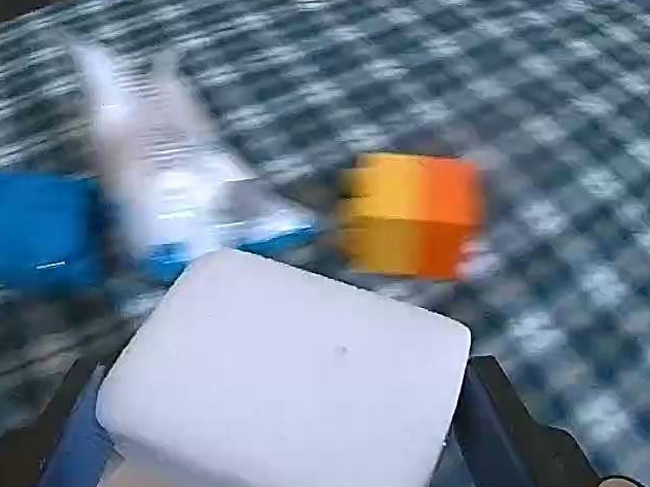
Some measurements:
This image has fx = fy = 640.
Q1. Moving the orange-and-yellow block at [408, 209] and the white sponge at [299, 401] only sideways so that one eclipses the other as seen from the camera, which does the eclipsing, the orange-and-yellow block at [408, 209] or the white sponge?
A1. the white sponge

Q2. From the viewpoint of someone standing in front of the camera but facing toward the lens, on which side, left or right, does the orange-and-yellow block at [408, 209] sit relative to the white sponge?
A2. left

Q3. Seen from the camera, in which direction would pushing the orange-and-yellow block at [408, 209] sideways never bring it nearer to the white sponge: right or left?
A3. right

Q4. Sorting objects by depth in ascending order, with depth measured from the camera, which comes last, the white sponge or the orange-and-yellow block at [408, 209]?
A4. the orange-and-yellow block

